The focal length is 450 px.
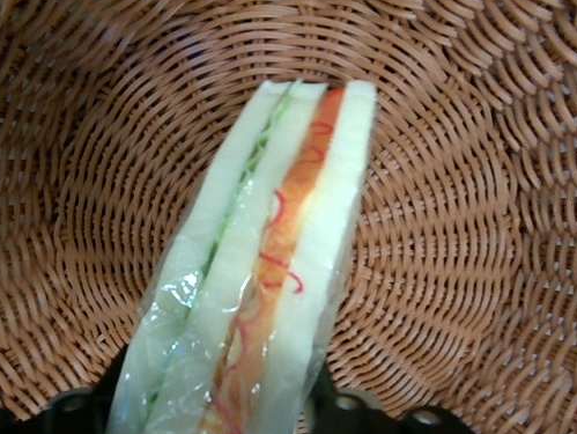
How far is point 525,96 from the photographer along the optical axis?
0.183 metres

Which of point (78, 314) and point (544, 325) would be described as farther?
point (78, 314)

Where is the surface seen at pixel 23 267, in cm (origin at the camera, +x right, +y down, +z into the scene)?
(-12.7, 2.4, 20.6)

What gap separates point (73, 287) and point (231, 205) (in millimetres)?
127

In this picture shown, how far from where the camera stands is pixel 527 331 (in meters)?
0.204

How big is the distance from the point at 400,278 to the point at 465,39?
0.106m

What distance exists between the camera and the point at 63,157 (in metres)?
0.207

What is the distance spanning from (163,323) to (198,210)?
3.7 centimetres

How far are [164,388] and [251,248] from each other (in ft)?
0.151

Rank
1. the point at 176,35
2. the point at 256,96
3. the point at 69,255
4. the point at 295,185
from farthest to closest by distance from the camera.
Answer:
the point at 69,255
the point at 176,35
the point at 256,96
the point at 295,185

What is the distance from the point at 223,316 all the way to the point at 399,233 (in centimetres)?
11.7

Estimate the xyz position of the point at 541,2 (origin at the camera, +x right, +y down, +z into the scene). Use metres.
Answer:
(0.087, -0.074, 0.162)

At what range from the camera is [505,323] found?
0.212 m

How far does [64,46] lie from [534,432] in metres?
0.251

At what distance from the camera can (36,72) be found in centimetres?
17.8

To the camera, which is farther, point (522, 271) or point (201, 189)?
point (522, 271)

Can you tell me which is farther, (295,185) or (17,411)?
(17,411)

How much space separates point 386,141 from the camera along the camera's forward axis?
207 mm

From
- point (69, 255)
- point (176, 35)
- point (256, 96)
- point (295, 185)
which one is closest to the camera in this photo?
point (295, 185)

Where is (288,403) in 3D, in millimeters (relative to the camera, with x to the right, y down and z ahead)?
(0, 51, 122)

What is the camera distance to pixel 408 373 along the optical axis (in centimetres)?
22.2

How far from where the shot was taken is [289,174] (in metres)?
0.146

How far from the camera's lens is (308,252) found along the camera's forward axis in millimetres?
133
